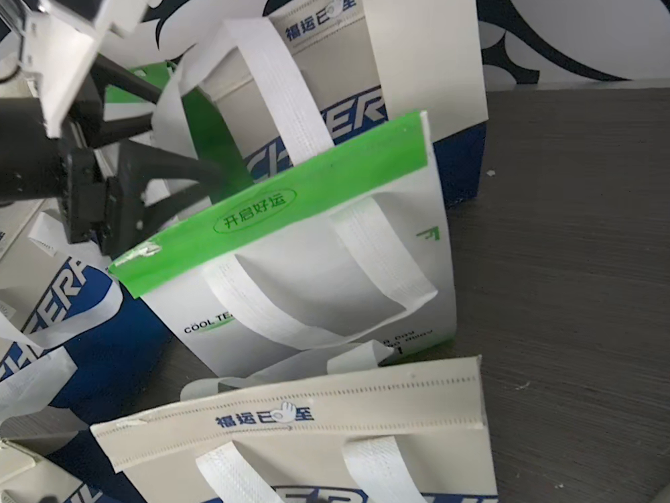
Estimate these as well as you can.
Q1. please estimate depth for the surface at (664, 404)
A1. About 42 cm from the camera.

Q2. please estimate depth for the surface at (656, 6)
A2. About 52 cm from the camera.

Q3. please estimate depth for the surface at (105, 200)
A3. About 23 cm from the camera.

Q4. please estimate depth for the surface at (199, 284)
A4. About 24 cm from the camera.

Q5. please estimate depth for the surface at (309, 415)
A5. About 21 cm from the camera.

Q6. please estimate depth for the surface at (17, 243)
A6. About 36 cm from the camera.

